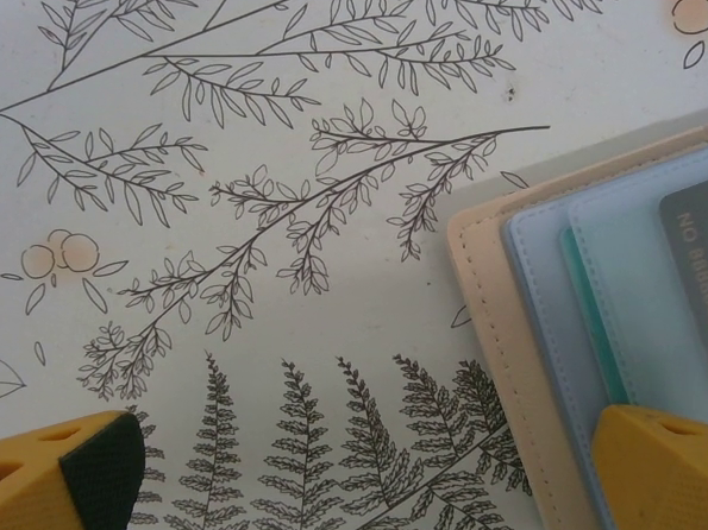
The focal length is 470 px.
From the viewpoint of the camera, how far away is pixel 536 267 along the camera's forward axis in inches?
3.86

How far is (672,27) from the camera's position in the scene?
103 mm

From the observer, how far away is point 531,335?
0.103m

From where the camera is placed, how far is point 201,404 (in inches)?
4.32

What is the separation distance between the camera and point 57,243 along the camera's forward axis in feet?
0.365

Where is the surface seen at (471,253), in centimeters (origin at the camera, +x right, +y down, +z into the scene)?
(2.7, -0.3, 10.6)

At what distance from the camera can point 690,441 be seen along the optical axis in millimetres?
73

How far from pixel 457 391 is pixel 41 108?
0.390 feet

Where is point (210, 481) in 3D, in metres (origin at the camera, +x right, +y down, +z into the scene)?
(-0.034, 0.051, 0.110)

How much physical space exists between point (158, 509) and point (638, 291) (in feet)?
0.385

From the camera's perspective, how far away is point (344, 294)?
0.108 metres

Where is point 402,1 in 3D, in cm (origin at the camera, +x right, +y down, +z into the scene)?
(1.1, -6.1, 10.6)

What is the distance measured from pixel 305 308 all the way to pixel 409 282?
0.025 meters

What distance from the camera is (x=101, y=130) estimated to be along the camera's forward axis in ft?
0.362

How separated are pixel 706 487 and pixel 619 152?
7.0 centimetres

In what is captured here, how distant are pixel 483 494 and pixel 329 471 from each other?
0.036m

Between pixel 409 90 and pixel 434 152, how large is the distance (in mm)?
15

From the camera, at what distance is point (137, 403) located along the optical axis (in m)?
0.110
